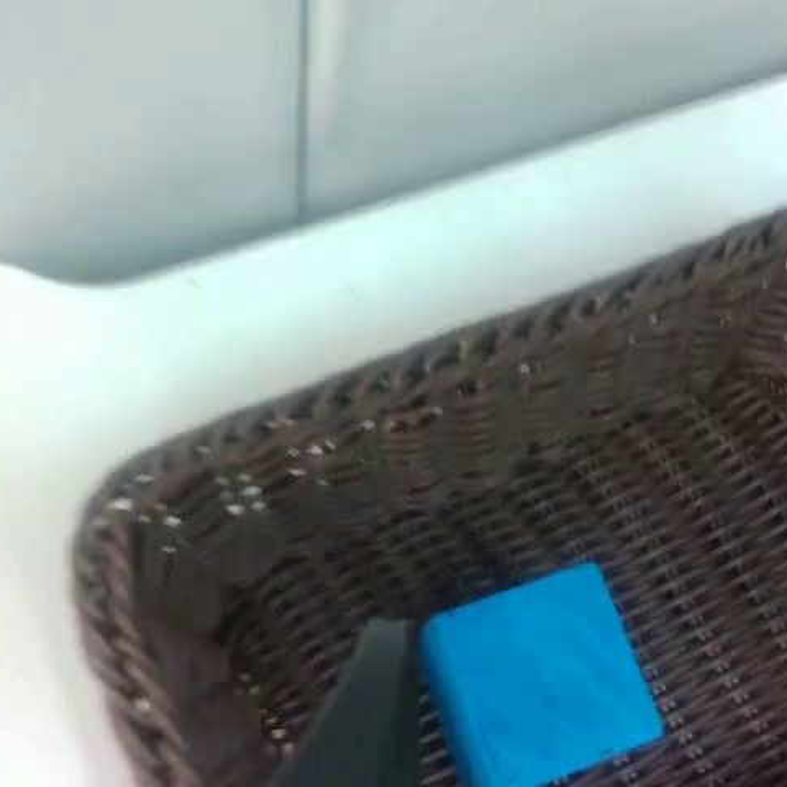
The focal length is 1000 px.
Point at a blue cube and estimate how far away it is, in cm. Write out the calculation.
Position in the image: (532, 673)
Edges: (439, 717), (631, 649)
Apparent size = √((631 - 439)² + (717 - 649)²) = 204 px
Real size ≈ 5.5 cm
Depth = focal length × real size / apparent size = 1000 × 5.5 / 204 = 27.0 cm
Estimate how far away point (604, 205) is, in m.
0.398
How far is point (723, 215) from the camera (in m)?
0.404
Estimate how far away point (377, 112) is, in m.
0.388
